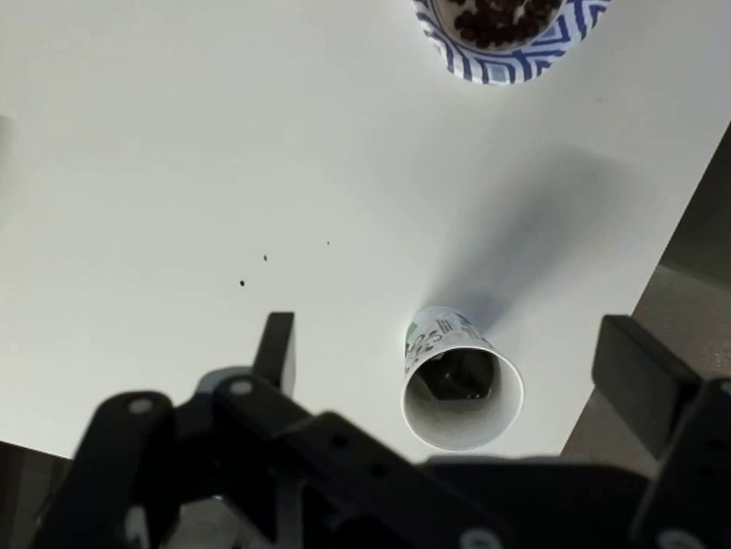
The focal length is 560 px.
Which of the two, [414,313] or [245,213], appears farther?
[414,313]

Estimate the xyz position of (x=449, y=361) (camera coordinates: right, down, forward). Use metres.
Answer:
(0.064, 0.067, 0.434)

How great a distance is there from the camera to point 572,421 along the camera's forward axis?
0.546 m

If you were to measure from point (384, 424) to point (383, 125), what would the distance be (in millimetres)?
278

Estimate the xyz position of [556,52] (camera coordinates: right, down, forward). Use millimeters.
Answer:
(139, -162, 417)

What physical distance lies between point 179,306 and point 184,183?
11.2cm

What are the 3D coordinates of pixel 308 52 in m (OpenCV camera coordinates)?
(-0.045, -0.174, 0.437)

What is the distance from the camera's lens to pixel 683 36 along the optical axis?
0.448 meters

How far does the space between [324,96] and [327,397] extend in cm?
27.2

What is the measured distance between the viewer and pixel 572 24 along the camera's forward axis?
42.0cm

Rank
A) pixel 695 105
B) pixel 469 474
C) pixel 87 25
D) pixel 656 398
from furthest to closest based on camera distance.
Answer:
pixel 695 105 → pixel 87 25 → pixel 656 398 → pixel 469 474

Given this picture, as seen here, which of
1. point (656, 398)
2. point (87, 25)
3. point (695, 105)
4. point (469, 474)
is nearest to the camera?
point (469, 474)

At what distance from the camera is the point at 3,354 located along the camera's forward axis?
509 millimetres

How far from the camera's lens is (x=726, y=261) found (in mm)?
687

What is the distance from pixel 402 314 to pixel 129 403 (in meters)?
0.411

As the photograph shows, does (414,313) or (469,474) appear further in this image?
(414,313)

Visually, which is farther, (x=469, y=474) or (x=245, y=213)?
(x=245, y=213)

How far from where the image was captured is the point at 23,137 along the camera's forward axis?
0.448 m

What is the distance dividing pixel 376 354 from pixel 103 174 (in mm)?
285

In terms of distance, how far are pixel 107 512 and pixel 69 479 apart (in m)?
0.011

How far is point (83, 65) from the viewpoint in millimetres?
433

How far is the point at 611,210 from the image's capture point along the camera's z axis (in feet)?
1.598

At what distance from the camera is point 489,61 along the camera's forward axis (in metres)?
0.426
